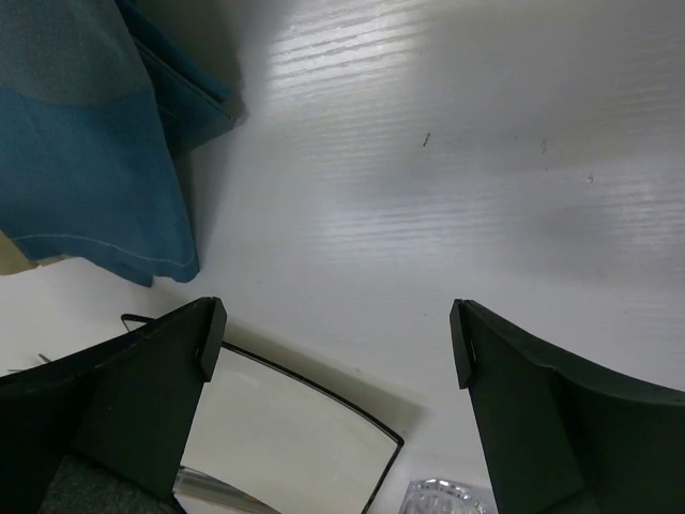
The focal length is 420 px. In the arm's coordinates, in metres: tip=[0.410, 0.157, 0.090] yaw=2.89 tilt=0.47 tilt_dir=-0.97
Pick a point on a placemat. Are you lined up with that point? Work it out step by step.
Placemat: pixel (96, 182)
Spot straight below the gripper: (393, 221)
Gap right in the picture ≈ -0.123 m
Gap up in the picture ≈ 0.023 m
Picture right, in the arm's axes = (cos(yaw), sin(yaw)) = (cos(2.89), sin(2.89)) = (-0.969, 0.249)
Picture up, in the arm's axes = (-sin(yaw), cos(yaw)) = (-0.249, -0.969)
Move = gap right × picture right + gap up × picture up = -0.123 × (-0.969, 0.249) + 0.023 × (-0.249, -0.969) = (0.113, -0.053) m
Goal = tip + move = (0.410, 0.157) + (0.113, -0.053) = (0.523, 0.104) m
Length of the move = √(0.113² + (-0.053)²) = 0.125 m
Lined up (within 0.02 m)? 0.125 ≥ 0.02, so no
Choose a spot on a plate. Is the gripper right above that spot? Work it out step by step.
Plate: pixel (289, 450)
Spot straight below the gripper: (393, 221)
Gap right in the picture ≈ -0.084 m
Gap up in the picture ≈ -0.247 m
Picture right, in the arm's axes = (cos(yaw), sin(yaw)) = (cos(2.89), sin(2.89)) = (-0.969, 0.249)
Picture up, in the arm's axes = (-sin(yaw), cos(yaw)) = (-0.249, -0.969)
Move = gap right × picture right + gap up × picture up = -0.084 × (-0.969, 0.249) + (-0.247) × (-0.249, -0.969) = (0.143, 0.218) m
Goal = tip + move = (0.410, 0.157) + (0.143, 0.218) = (0.553, 0.375) m
Length of the move = √(0.143² + 0.218²) = 0.261 m
Lined up (within 0.02 m)? 0.261 ≥ 0.02, so no
